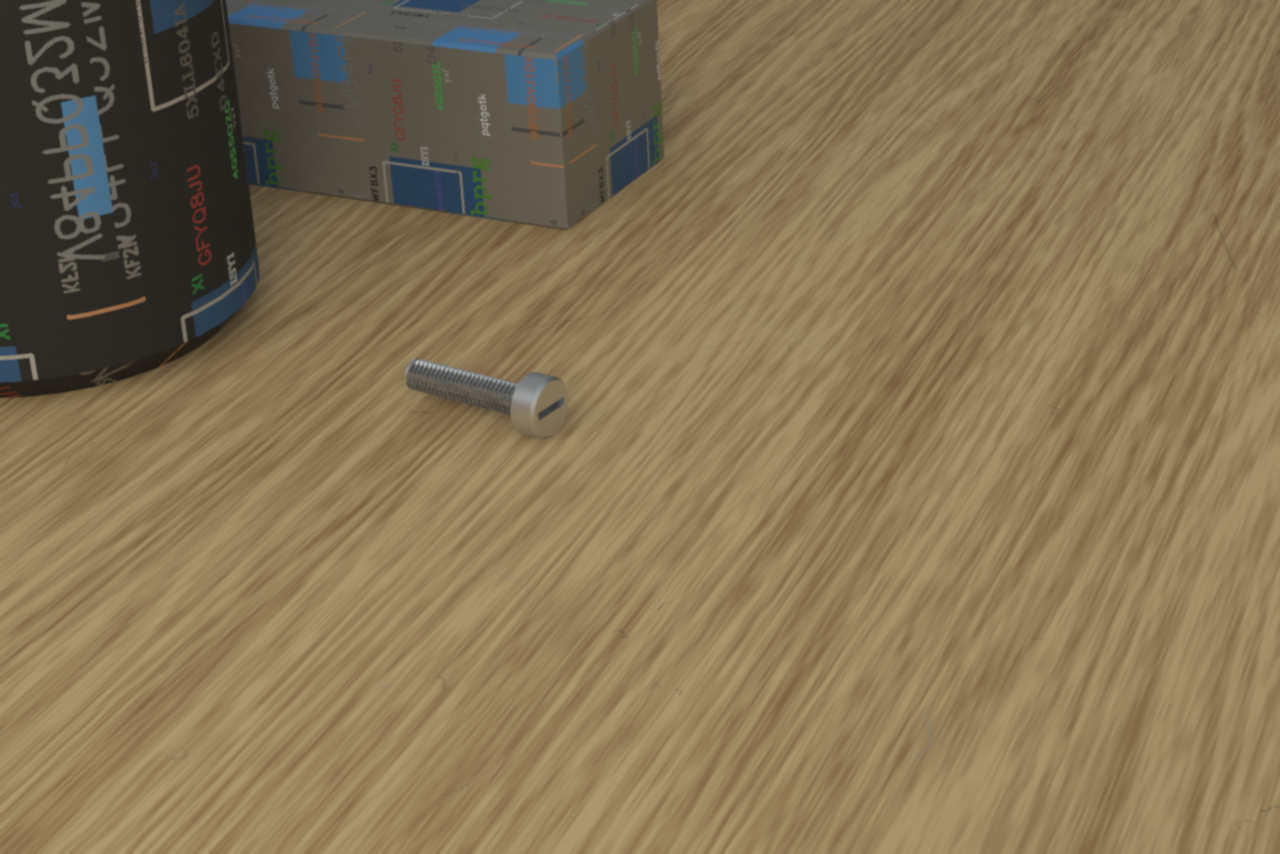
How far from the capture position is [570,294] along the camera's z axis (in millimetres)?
501

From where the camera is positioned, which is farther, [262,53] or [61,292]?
[262,53]

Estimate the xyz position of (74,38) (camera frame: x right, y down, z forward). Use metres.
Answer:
(-0.099, -0.068, 0.439)

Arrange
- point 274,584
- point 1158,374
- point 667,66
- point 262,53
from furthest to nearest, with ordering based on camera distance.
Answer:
point 667,66 > point 262,53 > point 1158,374 > point 274,584

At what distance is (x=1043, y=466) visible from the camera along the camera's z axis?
1.393 ft

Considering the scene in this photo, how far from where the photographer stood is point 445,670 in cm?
37.5

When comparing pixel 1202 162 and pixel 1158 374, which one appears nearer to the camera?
pixel 1158 374

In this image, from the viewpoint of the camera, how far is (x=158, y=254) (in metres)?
0.46

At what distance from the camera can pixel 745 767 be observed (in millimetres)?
348

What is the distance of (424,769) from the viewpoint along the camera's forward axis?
0.35 m

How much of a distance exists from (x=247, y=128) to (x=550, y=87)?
8.1 cm

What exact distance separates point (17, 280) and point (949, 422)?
0.17 metres

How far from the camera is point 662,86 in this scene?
0.62 m

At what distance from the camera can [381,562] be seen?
40.5 centimetres

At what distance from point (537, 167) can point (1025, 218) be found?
0.10 m

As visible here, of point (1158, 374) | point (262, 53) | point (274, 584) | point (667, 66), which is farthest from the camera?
point (667, 66)

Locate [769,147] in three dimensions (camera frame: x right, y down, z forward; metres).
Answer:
(0.030, -0.064, 0.573)

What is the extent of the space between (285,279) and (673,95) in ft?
0.44

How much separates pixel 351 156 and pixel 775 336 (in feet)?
0.40

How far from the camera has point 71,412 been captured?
1.517ft

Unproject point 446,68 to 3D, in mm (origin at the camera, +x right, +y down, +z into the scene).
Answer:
(-41, -76, 528)

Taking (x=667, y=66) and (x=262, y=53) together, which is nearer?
(x=262, y=53)

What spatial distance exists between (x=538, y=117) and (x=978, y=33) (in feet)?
0.54
